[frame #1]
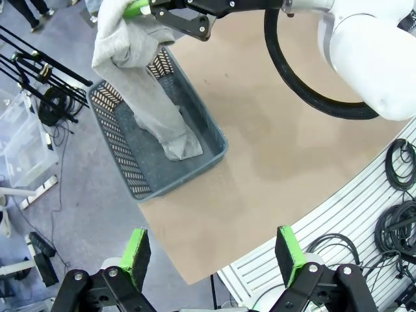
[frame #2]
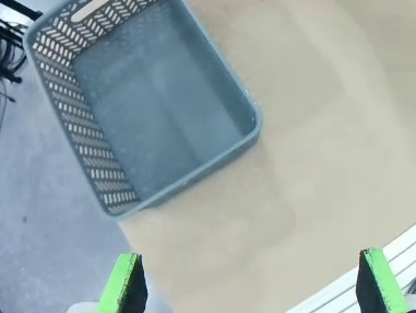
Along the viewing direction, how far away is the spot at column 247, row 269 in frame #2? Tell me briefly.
Depth: 0.545m.

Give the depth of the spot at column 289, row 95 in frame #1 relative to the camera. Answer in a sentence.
It's 0.576m away.

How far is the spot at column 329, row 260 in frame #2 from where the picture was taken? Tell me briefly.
0.523m from the camera.

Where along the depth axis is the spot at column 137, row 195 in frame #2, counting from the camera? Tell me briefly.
Around 0.579m.

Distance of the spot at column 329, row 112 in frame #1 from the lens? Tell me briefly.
About 0.257m.

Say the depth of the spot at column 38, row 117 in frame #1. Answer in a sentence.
It's roughly 1.627m from the lens.

